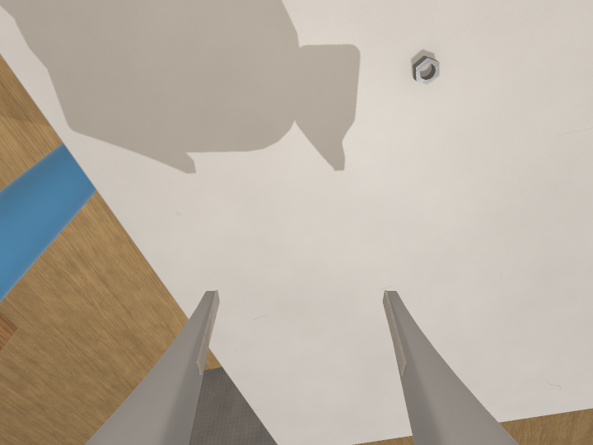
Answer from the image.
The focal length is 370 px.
Input: What is the current distance between the fingertips and the nut (cm)?
Output: 11 centimeters
Input: How far left/right must the TCP travel to sit in line with the spot at pixel (492, 99) (cm)?
Output: right by 9 centimeters
Input: Should you shift left or right to be lined up with the spot at pixel (78, 53)?
Output: left
